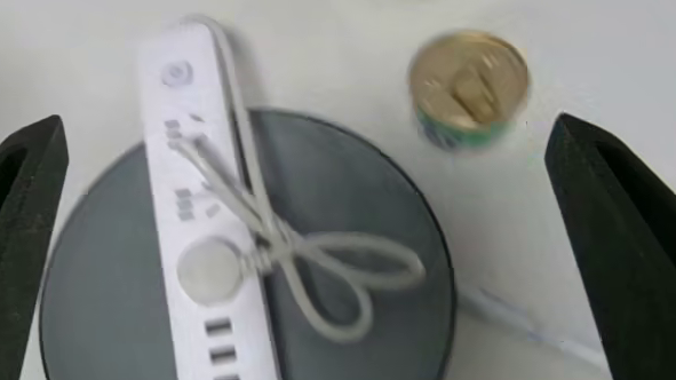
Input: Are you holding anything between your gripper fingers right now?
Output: No, nothing is gripped between the fingers.
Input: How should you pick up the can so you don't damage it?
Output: Grip its sides gently, without squeezing hard.
Input: If I'm looking through this camera, how far away is the plate at pixel x=372, y=373? Round it. Say it as you would aloud.
Output: fifteen inches
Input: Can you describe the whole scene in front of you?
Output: A white power strip with a looped cord lies across a dark grey round surface. A small can with a gold-coloured top stands to the right on a pale surface. Two dark gripper fingers show at the left and right edges, and the picture is somewhat blurry.
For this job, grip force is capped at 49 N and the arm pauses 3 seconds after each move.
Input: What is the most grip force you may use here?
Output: 49 N
